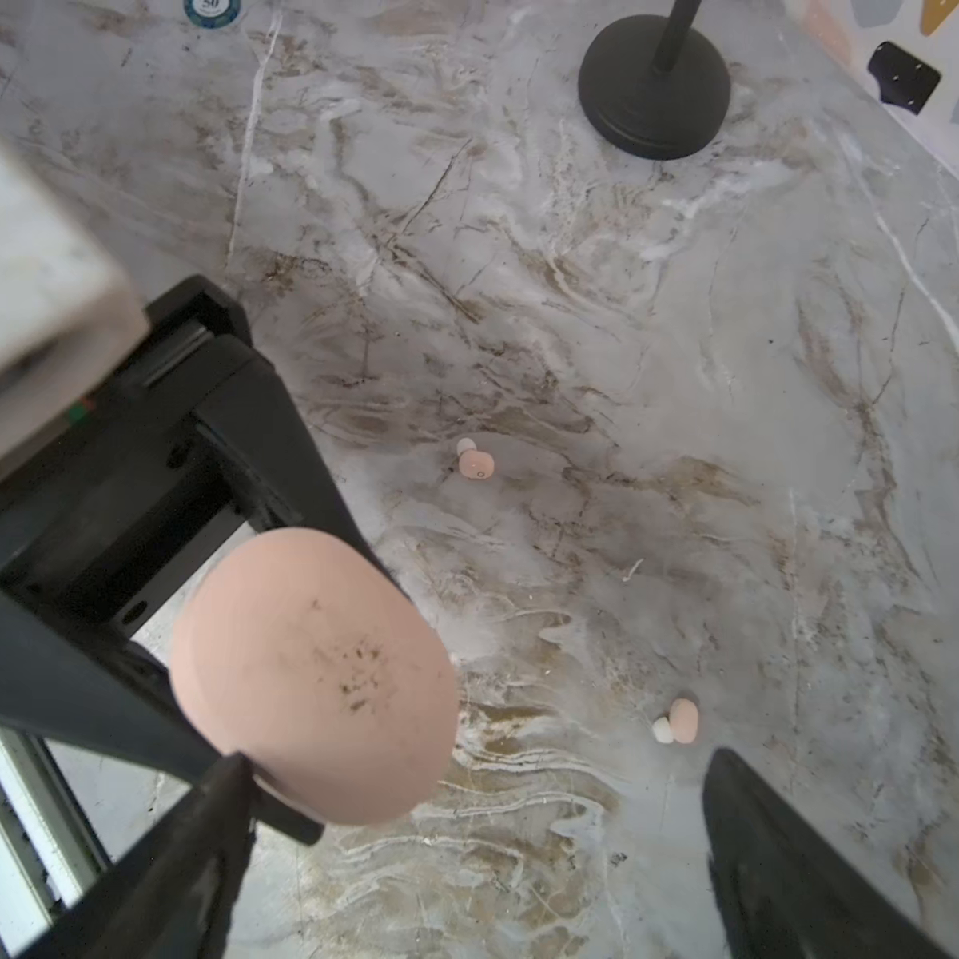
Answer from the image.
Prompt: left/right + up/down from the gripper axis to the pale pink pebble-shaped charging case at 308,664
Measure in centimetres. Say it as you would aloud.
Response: three centimetres to the left, one centimetre up

